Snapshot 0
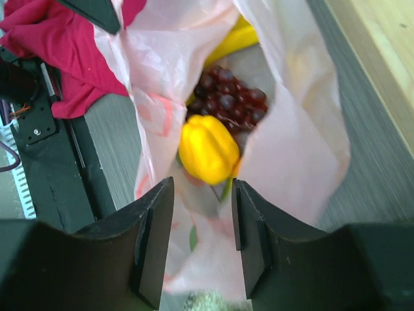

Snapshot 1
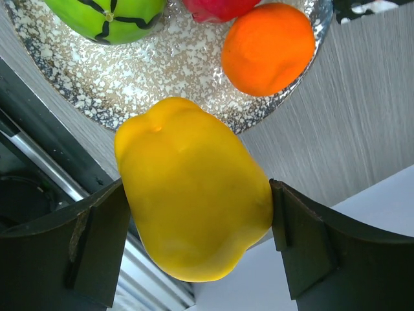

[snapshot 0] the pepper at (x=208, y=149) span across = 7.6 centimeters.
